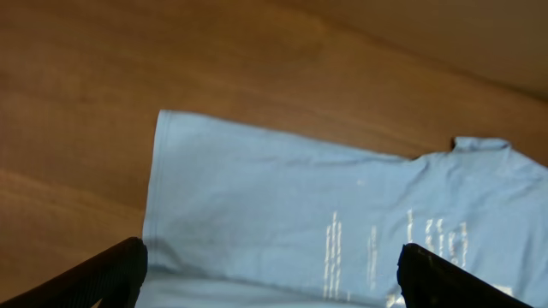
Estimate the camera's range to the spot at <533, 195>.

475 mm

What's the depth to the spot at <19, 292>?

321 mm

Is it more than 600 mm from the camera to the spot at <115, 121>? Reply YES or NO.

NO

Give me the depth of the spot at <197, 191>.

378 mm

please estimate depth for the spot at <357, 168>

427 mm

The spot at <347, 174> — depth?

422 mm

distance camera the spot at <92, 79>

381 mm

